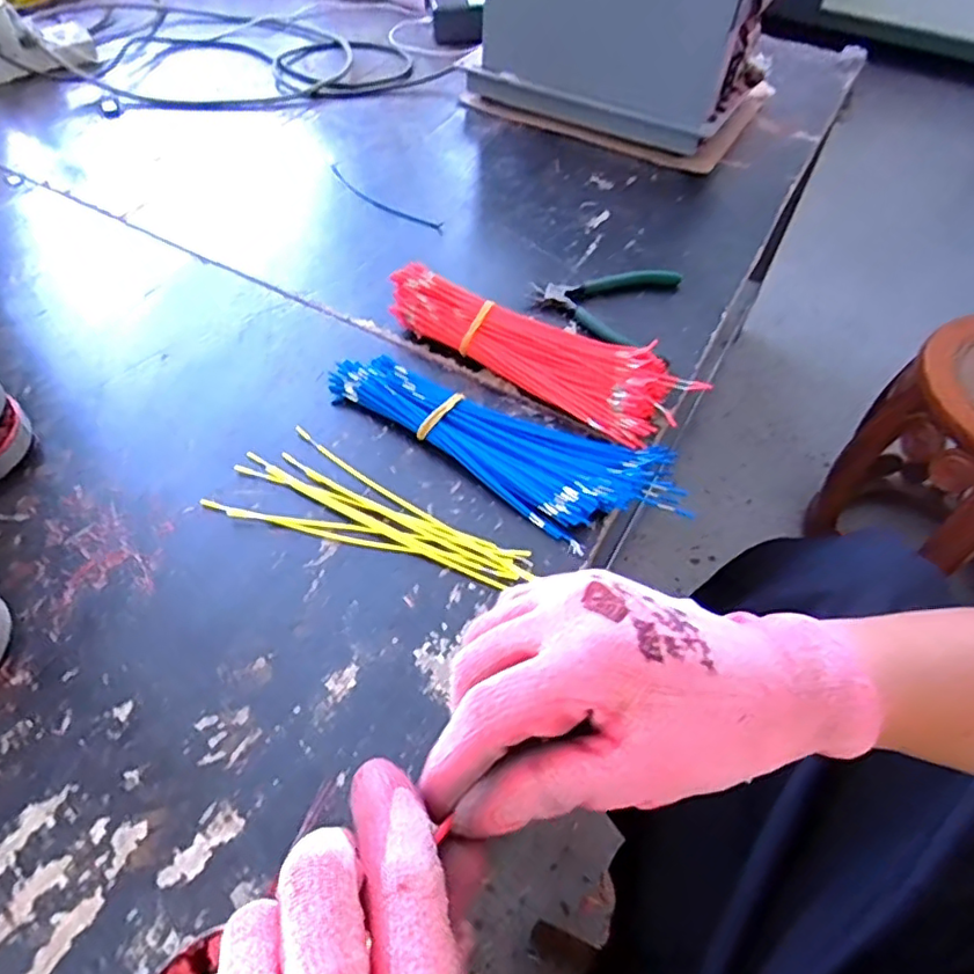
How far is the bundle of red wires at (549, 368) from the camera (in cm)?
57.0
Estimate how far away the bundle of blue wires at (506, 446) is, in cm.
51.5
